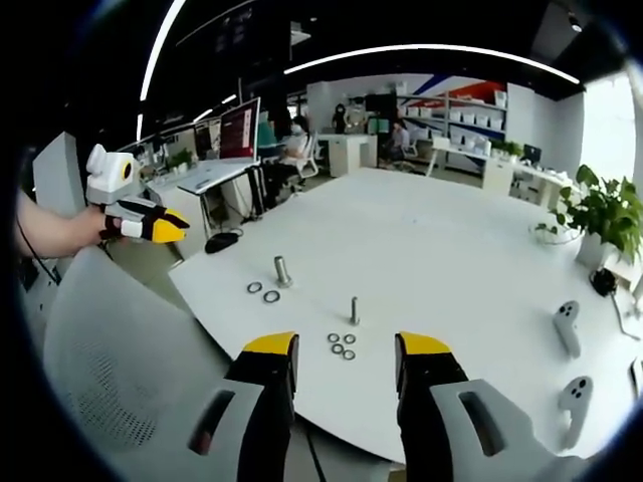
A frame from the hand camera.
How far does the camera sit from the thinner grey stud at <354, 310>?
31.2 cm
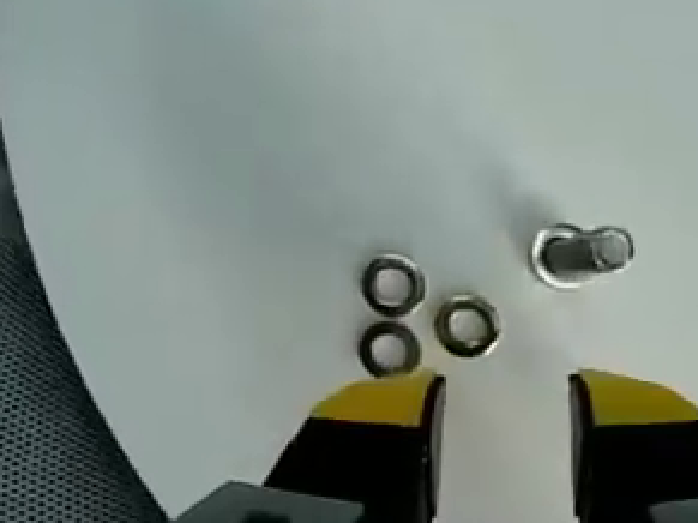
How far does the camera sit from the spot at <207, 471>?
16.9 cm
